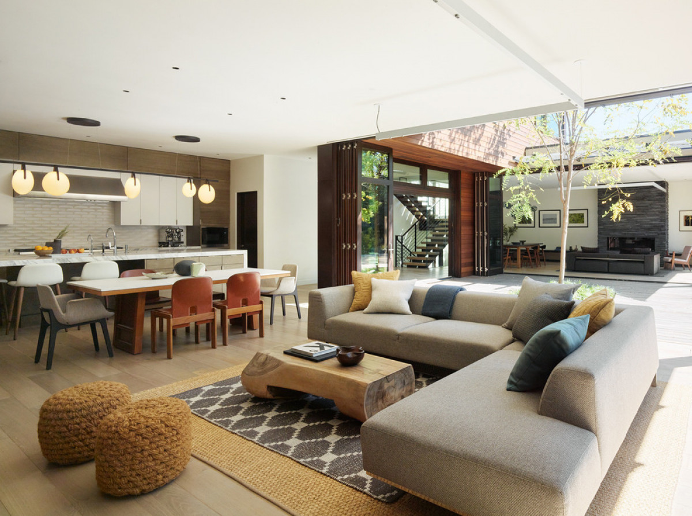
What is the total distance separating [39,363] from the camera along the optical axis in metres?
4.21

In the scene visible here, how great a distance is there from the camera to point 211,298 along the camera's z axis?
475cm

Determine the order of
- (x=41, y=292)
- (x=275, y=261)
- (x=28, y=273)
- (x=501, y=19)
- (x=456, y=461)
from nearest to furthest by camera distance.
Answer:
(x=456, y=461) → (x=501, y=19) → (x=41, y=292) → (x=28, y=273) → (x=275, y=261)

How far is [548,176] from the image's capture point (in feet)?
41.9

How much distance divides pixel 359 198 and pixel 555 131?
3171 mm

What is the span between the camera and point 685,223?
14.6 m

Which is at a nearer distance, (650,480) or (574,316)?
(650,480)

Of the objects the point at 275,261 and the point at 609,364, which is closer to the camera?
the point at 609,364

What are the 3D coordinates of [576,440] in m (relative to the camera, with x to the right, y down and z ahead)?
(0.92, 0.73, 1.82)

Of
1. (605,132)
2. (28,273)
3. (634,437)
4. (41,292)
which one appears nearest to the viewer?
(634,437)

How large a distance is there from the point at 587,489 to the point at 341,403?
1.45 meters

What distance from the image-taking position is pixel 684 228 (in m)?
14.6

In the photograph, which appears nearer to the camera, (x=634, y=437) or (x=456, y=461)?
(x=456, y=461)

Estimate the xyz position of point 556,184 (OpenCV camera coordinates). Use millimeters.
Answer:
(6845, -2395, 14812)

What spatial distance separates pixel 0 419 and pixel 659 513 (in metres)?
3.79

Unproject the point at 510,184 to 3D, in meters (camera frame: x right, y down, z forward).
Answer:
(5.46, -2.43, 15.13)

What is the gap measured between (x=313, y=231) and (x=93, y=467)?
795cm

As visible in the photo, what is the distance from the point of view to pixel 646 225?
1500cm

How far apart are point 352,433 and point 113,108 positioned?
16.9 feet

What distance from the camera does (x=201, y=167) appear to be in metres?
9.59

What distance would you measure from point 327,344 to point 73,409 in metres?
1.65

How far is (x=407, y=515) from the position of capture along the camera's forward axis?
79.2 inches

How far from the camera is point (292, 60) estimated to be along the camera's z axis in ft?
13.8
